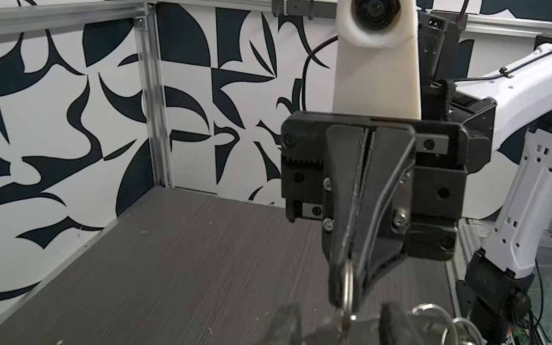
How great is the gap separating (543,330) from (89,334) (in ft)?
2.39

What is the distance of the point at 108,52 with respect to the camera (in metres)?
0.76

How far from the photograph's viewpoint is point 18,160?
2.130ft

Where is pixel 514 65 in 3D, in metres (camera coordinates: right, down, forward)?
(0.264, -0.109, 0.329)

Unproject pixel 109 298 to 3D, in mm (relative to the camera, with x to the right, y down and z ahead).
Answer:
(-268, 191, 662)

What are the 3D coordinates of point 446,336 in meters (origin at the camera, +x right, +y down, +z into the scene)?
(0.053, 0.047, 0.103)

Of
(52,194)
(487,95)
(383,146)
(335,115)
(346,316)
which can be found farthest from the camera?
(52,194)

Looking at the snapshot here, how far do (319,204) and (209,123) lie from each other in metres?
0.74

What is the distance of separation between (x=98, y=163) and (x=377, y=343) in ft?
2.63

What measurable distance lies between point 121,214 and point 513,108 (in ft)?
2.75

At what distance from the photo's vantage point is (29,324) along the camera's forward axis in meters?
0.63

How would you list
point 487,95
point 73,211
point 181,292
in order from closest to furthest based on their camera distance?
point 487,95
point 181,292
point 73,211

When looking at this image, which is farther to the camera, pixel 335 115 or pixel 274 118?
pixel 274 118

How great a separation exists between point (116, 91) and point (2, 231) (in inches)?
12.21

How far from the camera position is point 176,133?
945 millimetres

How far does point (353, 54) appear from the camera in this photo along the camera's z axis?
0.538ft

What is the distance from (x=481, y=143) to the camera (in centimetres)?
26.2

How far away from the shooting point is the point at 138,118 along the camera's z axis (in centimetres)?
88.9

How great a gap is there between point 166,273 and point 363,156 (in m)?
0.63

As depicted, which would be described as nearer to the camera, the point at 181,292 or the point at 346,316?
the point at 346,316

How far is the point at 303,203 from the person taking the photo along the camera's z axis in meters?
0.20

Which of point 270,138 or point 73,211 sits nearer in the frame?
point 73,211

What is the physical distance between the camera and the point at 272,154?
88.8cm
